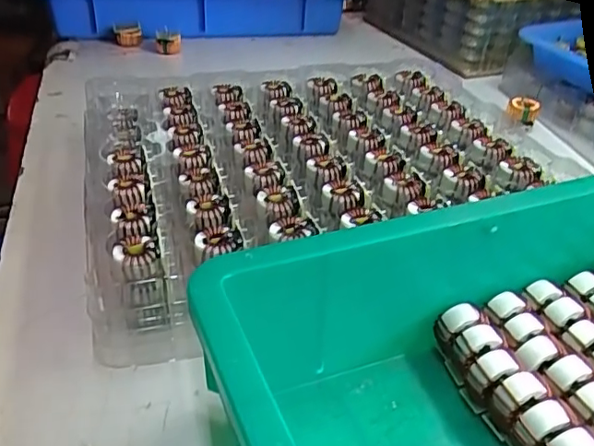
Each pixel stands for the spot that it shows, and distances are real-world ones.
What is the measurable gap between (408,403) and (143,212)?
0.169 m

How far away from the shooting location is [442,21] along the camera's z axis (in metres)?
0.694

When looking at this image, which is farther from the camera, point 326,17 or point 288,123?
point 326,17

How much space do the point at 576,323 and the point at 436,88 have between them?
262 millimetres

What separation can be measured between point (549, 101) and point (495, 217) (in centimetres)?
33.1

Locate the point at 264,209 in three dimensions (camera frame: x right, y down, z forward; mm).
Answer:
(-19, -8, 325)

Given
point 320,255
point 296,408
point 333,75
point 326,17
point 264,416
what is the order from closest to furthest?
point 264,416, point 320,255, point 296,408, point 333,75, point 326,17

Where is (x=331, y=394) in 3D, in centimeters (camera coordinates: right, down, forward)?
(1.6, 8.2, 27.2)

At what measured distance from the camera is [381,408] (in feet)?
0.873

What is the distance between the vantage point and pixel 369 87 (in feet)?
1.553

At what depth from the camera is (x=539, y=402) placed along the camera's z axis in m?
0.240

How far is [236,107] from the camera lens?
1.424ft

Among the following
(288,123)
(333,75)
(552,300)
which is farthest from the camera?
(333,75)

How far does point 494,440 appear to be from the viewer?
0.834ft

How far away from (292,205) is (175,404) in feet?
0.406

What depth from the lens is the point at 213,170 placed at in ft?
1.139

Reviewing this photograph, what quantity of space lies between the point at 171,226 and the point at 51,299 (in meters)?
0.083

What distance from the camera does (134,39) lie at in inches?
26.64

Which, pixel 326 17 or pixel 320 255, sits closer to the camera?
pixel 320 255

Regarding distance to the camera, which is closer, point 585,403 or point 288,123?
point 585,403

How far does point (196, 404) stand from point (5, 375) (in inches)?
3.79

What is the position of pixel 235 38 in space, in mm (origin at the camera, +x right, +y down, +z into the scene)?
(-80, -240, 742)

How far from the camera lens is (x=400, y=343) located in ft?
0.941
